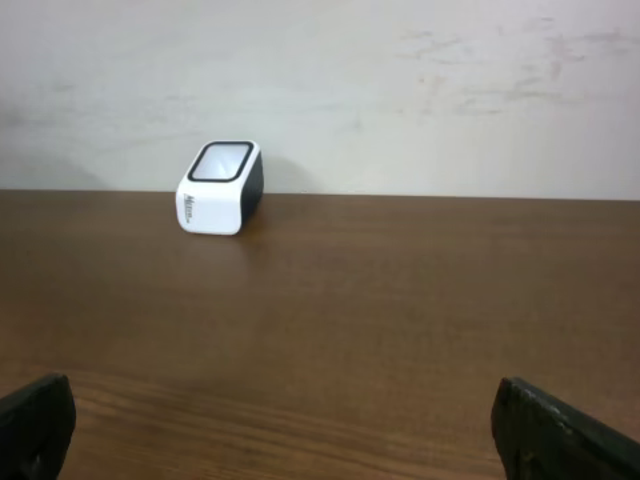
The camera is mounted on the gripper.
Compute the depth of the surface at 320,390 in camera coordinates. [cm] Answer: About 32.1 cm.
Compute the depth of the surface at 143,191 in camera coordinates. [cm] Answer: About 70.4 cm.
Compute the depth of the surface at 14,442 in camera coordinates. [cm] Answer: About 7.0 cm.
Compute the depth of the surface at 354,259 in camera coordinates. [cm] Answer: About 48.3 cm.
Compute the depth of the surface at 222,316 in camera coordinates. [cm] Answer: About 40.2 cm.
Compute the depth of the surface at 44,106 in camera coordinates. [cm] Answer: About 66.6 cm.
